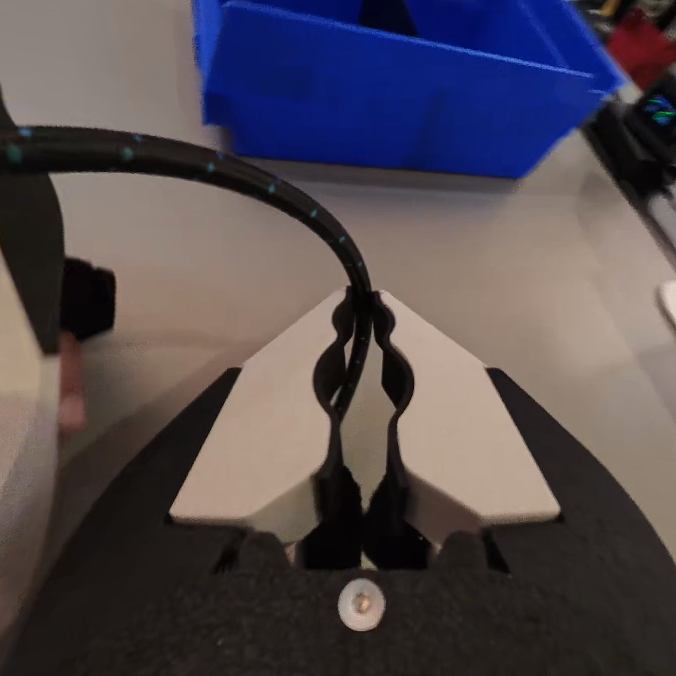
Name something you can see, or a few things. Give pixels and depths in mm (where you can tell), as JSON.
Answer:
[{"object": "grey table", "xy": [483, 271], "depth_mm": 297}, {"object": "blue bin", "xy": [407, 104], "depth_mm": 264}, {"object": "braided black cable", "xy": [184, 157]}]

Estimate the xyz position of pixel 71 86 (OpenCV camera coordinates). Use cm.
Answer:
(-18.3, -17.6, 28.7)

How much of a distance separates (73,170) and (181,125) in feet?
0.859

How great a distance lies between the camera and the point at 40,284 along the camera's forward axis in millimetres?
95

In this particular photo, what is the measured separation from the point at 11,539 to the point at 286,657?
7.1cm

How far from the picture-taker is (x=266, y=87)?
241 mm

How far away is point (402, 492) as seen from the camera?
70 millimetres

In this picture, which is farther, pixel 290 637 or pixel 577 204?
pixel 577 204

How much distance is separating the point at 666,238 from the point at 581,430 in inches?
10.58

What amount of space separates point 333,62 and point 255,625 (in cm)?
26.8

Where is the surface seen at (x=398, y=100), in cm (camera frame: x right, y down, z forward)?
(4.3, -16.1, 26.0)

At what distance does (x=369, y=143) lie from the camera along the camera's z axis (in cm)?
29.4

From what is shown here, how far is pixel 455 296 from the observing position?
28.0 cm

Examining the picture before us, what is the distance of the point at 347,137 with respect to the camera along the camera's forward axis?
28.7 cm

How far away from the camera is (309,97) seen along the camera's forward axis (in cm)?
25.1

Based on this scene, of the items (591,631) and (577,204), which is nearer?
(591,631)

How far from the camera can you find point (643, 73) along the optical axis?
5.907 ft
